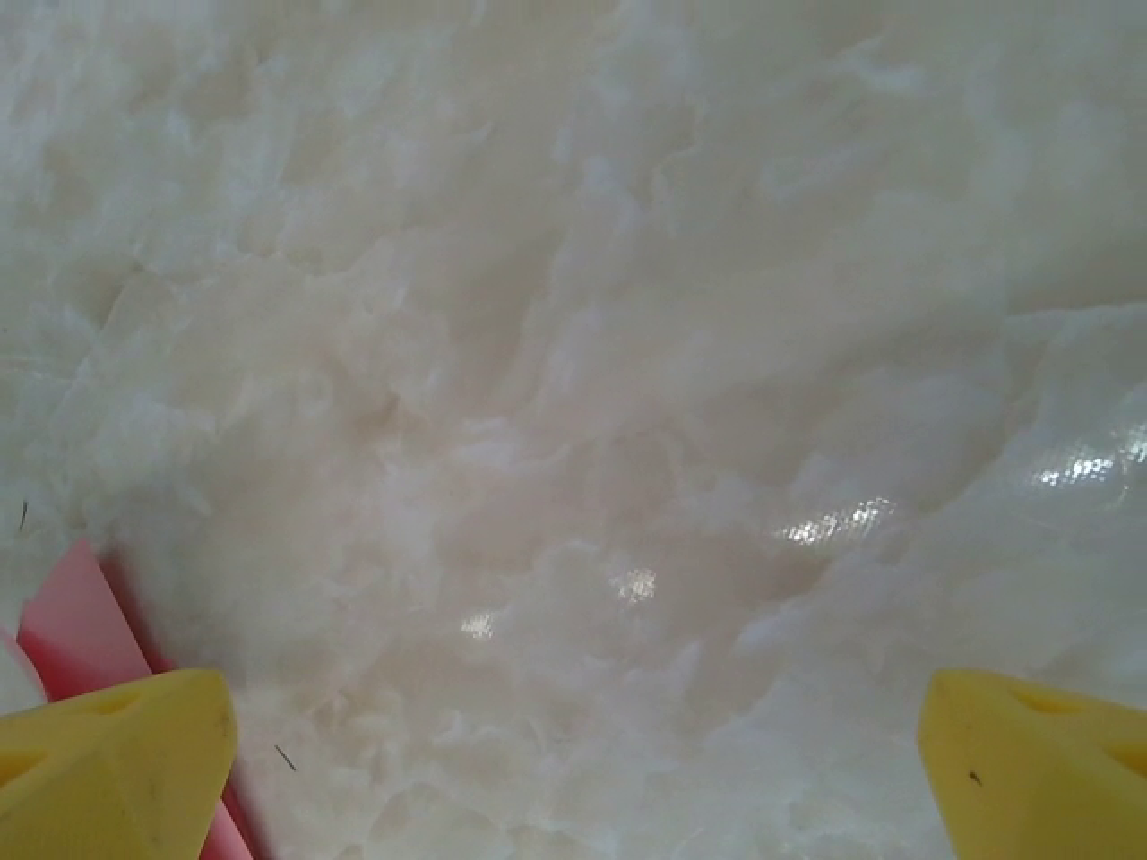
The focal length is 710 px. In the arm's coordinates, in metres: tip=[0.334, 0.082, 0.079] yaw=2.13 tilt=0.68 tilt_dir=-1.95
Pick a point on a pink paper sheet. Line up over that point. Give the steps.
Pink paper sheet: at (77, 640)
Spot straight below the gripper: (712, 619)
Error right in the picture ≈ -0.231 m
Error up in the picture ≈ -0.024 m
Picture right, in the arm's axes = (cos(yaw), sin(yaw)) = (cos(2.13), sin(2.13)) = (-0.531, 0.848)
Picture up, in the arm's axes = (-sin(yaw), cos(yaw)) = (-0.848, -0.531)
Move = error right * picture right + error up * picture up = -0.231 * (-0.531, 0.848) + (-0.024) * (-0.848, -0.531) = (0.143, -0.183) m
New position = tip + move = (0.334, 0.082) + (0.143, -0.183) = (0.477, -0.101) m
Distance to move = sqrt(0.143^2 + (-0.183)^2) = 0.232 m
Lined up already (within 0.02 m)? 0.232 >= 0.02, so no
